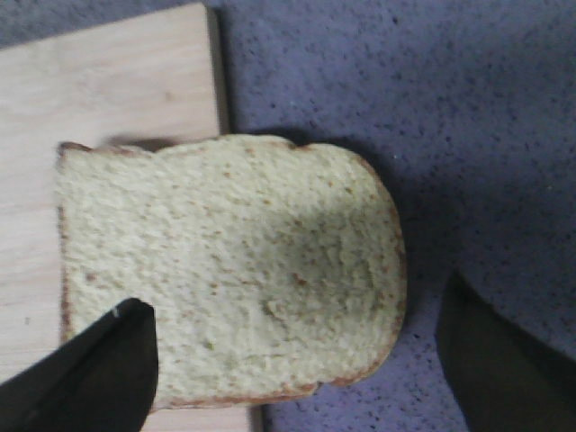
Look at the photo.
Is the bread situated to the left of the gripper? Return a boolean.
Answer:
true
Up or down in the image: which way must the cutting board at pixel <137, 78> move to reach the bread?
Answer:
down
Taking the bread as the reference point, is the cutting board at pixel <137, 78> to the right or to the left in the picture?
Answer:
left
